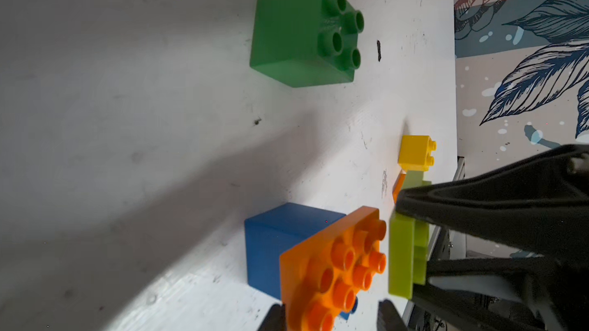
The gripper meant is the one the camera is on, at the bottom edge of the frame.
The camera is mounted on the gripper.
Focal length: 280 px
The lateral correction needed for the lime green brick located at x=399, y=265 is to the right.
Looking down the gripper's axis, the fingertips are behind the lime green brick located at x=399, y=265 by 1.5 cm.
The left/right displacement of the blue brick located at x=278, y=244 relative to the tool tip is 2.3 cm left.
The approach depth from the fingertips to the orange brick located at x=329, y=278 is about 1.2 cm.
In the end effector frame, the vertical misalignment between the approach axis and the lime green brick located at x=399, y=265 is 0.5 cm up.
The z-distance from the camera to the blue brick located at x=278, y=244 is 12.2 cm.
